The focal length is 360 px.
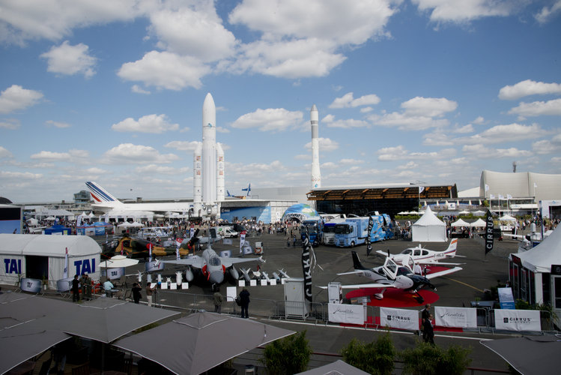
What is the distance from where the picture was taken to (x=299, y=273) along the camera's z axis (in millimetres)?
21328

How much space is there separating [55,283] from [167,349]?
15.2 metres

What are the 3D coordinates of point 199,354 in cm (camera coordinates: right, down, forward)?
(-134, 276, 593)

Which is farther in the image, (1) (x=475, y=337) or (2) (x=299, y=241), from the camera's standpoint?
(2) (x=299, y=241)

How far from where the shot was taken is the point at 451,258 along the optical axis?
24.5m

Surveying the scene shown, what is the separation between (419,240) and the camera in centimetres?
3556

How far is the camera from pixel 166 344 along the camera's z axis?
6.35m

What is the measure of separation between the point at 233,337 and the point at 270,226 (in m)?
48.8

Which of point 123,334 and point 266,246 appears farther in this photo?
point 266,246

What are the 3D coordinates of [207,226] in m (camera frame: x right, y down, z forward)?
(-12.13, 6.37, 59.12)

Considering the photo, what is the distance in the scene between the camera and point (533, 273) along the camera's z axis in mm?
12414

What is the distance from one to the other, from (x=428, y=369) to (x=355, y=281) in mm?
12219

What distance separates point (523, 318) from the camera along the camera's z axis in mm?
11430

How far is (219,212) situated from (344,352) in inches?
2581

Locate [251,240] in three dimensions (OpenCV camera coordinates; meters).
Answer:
(-3.45, 6.23, 42.25)

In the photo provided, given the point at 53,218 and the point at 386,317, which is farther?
the point at 53,218

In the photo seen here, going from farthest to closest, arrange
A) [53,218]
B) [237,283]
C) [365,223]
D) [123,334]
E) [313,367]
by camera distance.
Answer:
[53,218], [365,223], [237,283], [313,367], [123,334]

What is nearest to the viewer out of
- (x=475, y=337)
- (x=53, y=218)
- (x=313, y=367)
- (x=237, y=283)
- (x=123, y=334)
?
(x=123, y=334)

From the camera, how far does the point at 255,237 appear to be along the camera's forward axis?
151 feet

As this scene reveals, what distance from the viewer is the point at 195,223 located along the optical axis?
6475 cm

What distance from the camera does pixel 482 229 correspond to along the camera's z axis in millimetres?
46031

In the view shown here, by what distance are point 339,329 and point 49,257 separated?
599 inches

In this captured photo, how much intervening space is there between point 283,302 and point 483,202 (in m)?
77.8
